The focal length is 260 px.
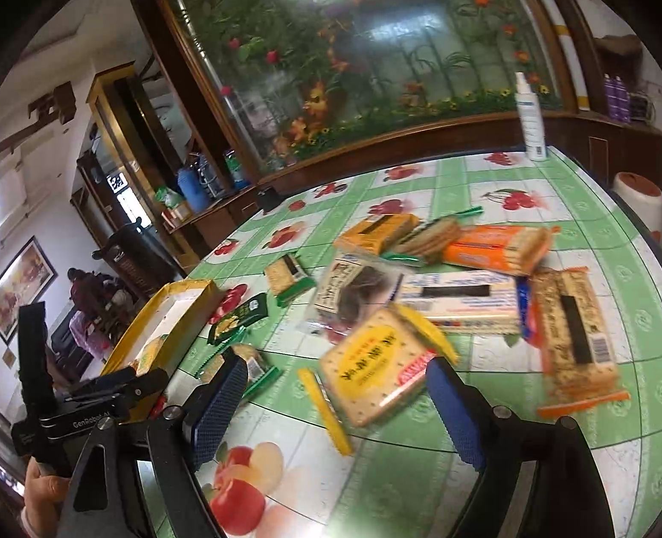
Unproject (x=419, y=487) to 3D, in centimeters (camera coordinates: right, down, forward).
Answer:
(5.0, 12.4, 10.5)

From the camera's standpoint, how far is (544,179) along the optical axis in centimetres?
29.3

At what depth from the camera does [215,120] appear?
1455 millimetres

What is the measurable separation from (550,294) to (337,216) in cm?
37.1

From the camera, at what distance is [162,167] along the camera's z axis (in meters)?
1.84

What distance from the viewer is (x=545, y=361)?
0.397ft

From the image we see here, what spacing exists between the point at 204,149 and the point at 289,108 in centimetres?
65.8

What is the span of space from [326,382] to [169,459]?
15.7 cm

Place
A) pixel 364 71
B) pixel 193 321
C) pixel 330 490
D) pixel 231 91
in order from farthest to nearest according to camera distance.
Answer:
pixel 231 91 → pixel 364 71 → pixel 193 321 → pixel 330 490

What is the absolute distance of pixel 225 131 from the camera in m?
1.35

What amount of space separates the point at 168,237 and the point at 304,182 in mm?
1505

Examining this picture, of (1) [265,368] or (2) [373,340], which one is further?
(1) [265,368]

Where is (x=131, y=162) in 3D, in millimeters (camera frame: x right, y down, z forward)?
(-1714, -953, 1644)

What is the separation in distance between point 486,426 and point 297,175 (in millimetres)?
1477

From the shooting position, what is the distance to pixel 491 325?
16.2 cm

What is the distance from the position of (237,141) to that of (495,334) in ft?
5.32

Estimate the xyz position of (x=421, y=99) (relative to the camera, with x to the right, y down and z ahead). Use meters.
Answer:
(0.411, -0.793, 0.978)

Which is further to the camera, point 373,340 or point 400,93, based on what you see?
point 400,93

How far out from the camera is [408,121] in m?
1.05

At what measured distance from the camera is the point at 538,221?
0.768 feet

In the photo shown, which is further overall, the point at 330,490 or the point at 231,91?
the point at 231,91

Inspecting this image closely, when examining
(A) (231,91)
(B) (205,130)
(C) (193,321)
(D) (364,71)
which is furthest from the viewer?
(B) (205,130)

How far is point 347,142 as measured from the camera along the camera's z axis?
3.995ft
